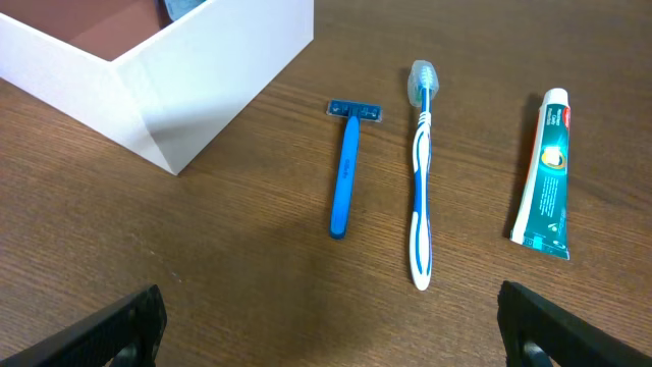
### Does pixel 408,316 lie beyond 31 centimeters of the camera?
nope

### Range to pixel 591,345?
6.3 centimeters

### Pixel 249,347 is how far from the camera?
17.4 centimeters

